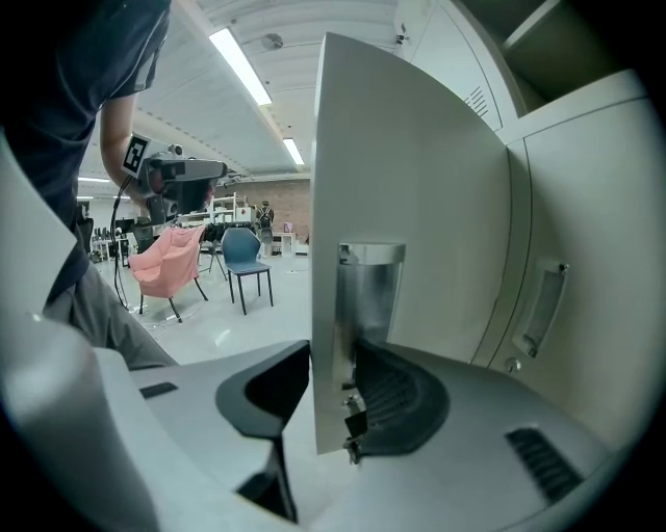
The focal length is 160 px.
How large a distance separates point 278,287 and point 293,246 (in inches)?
107.60

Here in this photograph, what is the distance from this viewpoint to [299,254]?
4.792 m

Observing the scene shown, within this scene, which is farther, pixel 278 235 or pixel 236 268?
pixel 278 235

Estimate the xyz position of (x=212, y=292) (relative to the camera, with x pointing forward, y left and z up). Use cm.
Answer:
(173.2, 154.7, -38.6)

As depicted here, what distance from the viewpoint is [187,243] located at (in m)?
1.369

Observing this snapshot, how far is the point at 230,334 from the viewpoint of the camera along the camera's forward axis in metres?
1.039

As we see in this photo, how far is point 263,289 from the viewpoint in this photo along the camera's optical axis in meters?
1.963

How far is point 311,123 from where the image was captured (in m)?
2.320

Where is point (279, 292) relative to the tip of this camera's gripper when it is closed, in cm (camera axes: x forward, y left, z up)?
(179.6, 65.9, -32.2)

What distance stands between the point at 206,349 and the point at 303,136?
149.84 inches

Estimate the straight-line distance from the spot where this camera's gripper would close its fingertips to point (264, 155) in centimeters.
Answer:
473.2

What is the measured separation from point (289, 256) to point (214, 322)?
3.507m

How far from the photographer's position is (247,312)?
1.387 meters

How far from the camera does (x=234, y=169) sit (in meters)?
3.862

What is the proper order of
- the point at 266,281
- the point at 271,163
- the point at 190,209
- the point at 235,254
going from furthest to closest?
the point at 271,163
the point at 266,281
the point at 235,254
the point at 190,209

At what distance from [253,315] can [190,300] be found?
92.8 centimetres

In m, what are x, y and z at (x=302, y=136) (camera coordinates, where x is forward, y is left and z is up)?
(2.747, 0.629, 2.656)

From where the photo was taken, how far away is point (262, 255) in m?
4.259

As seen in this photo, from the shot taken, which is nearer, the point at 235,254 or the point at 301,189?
the point at 235,254

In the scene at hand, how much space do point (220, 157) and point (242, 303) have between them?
166.44 inches

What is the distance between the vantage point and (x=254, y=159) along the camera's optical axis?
3.606 m

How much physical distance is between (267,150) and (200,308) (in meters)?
3.753

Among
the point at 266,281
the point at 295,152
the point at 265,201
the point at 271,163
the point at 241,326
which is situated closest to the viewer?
the point at 241,326

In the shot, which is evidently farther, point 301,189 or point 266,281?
point 301,189

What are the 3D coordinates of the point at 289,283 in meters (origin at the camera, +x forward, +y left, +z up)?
(2.264, 0.628, -0.301)

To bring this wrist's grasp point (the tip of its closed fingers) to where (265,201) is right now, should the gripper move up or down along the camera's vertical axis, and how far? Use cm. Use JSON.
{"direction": "up", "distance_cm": 194.1}
